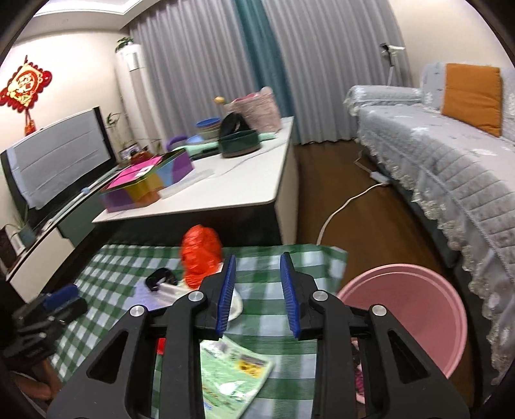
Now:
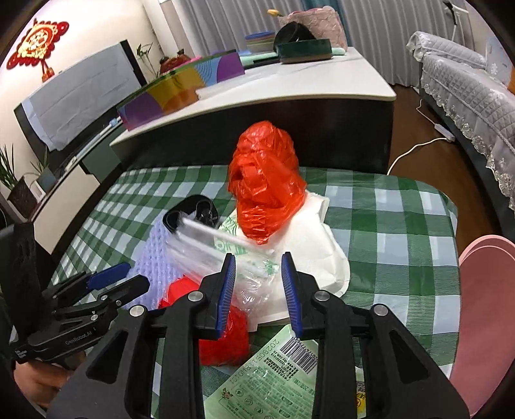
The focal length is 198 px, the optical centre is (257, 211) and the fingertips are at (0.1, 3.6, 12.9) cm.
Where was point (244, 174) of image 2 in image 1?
[186, 258]
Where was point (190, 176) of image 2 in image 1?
[157, 254]
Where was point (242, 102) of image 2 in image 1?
[186, 210]
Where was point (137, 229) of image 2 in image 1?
[124, 290]
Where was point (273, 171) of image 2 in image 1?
[201, 255]
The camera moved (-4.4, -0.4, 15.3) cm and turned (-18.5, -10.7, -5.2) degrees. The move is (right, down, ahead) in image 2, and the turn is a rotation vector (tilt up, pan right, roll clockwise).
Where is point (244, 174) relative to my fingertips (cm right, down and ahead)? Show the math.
In image 1: (186, 258)
Lens distortion: too large to triangulate
Estimated depth ≈ 14.8 cm
Right of the camera = (x - centre x) * depth / focal length = (244 - 257) * 14.8 / 198 = -1.0 cm
Down from the camera = (y - centre y) * depth / focal length = (174 - 211) * 14.8 / 198 = -2.8 cm
From the fingertips = (right, down, depth) - fingertips = (-1.0, -2.8, 14.8) - (0.1, 3.6, 12.9) = (-1.1, -6.4, 1.9) cm
Between the fingers? no
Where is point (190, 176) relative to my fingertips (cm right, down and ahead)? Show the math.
In image 1: (157, 254)
Lens distortion: too large to triangulate
Estimated depth ≈ 31.6 cm
Right of the camera ≈ -11.3 cm
Down from the camera ≈ -5.9 cm
From the fingertips = (right, down, depth) - fingertips = (-11.3, -5.9, 31.6) - (0.1, 3.6, 12.9) = (-11.4, -9.5, 18.7) cm
Between the fingers? no
